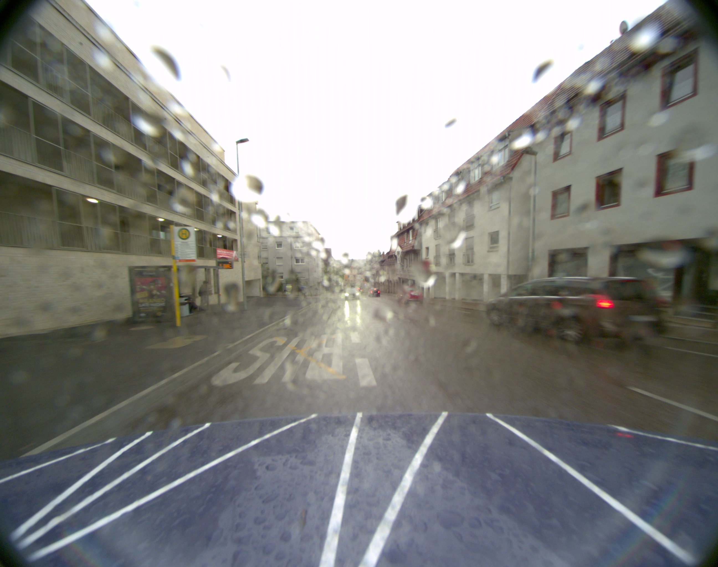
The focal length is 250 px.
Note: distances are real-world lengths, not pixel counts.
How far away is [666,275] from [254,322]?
15402 mm

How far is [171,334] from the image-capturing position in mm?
8506

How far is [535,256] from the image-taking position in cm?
1303

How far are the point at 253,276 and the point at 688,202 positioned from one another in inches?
1320

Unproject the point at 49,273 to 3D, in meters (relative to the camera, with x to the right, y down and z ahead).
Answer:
(-11.34, -0.45, 9.19)

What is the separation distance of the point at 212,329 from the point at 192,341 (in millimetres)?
2282

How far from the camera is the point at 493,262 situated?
55.4 feet

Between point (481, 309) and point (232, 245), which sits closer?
point (481, 309)

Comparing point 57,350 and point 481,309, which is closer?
point 57,350

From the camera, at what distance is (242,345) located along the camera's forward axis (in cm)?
693

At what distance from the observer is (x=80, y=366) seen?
508 cm

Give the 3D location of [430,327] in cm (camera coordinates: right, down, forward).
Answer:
(250, 149, 906)

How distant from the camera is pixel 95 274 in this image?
1094 cm

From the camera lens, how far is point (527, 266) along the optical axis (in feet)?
49.9

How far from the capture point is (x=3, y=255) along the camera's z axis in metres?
7.92

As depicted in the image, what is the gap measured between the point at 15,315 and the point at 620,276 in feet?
69.8

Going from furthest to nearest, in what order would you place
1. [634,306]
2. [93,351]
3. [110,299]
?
[110,299] > [93,351] > [634,306]

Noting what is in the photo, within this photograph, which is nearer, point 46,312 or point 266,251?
point 46,312

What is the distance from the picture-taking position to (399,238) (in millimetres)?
42053

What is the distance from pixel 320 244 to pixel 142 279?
51569 millimetres

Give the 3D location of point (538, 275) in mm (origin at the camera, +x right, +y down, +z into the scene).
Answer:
(9231, -562, 13086)

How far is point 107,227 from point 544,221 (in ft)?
74.7

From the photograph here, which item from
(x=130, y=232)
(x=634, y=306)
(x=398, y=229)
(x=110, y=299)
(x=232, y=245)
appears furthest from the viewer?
(x=398, y=229)
